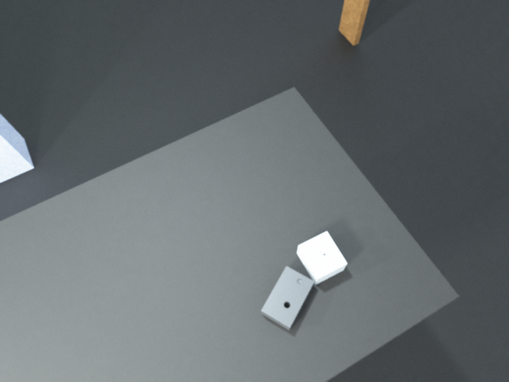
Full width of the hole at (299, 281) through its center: 0.5 inches
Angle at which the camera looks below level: 63 deg
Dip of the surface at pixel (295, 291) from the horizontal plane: 0 deg
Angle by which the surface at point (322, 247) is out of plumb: 90 deg
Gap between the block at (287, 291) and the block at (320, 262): 0.2 inches
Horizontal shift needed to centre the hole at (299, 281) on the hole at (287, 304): 2.3 inches
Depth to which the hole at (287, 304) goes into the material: 1.1 inches
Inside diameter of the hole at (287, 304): 0.6 inches
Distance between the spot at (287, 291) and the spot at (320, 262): 3.8 inches
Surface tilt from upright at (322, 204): 90 deg
